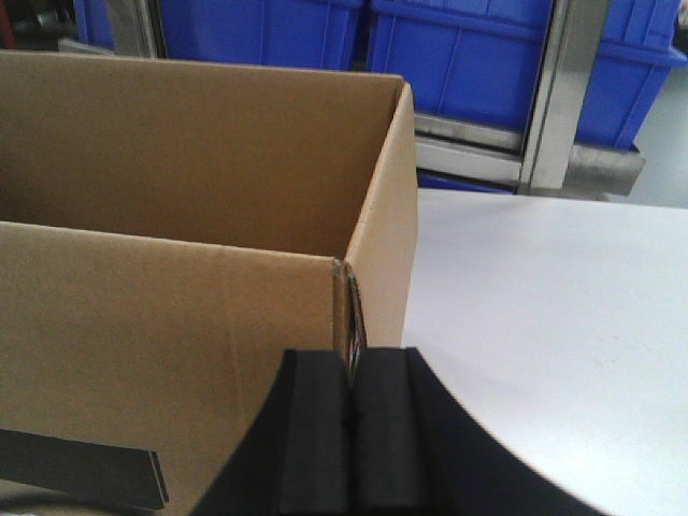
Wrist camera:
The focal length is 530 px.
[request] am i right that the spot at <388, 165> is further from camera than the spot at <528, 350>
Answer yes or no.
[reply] no
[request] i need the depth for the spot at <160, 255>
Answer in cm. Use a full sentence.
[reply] In camera coordinates, the spot at <160, 255> has a depth of 17.9 centimetres.
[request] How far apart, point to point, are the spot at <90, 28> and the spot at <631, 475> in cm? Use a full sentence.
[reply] A straight line from the spot at <90, 28> to the spot at <631, 475> would be 93.7 centimetres long.
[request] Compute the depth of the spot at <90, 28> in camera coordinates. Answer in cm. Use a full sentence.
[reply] The camera is separated from the spot at <90, 28> by 86.4 centimetres.
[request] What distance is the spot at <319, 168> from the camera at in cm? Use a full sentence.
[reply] From the viewpoint of this photo, the spot at <319, 168> is 46.0 centimetres away.
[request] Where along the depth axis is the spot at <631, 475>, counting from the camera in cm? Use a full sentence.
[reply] The estimated depth of the spot at <631, 475> from the camera is 41.2 centimetres.
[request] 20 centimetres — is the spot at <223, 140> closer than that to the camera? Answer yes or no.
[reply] no
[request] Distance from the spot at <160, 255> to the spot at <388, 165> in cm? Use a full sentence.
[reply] The distance separating the spot at <388, 165> and the spot at <160, 255> is roughly 11.8 centimetres.
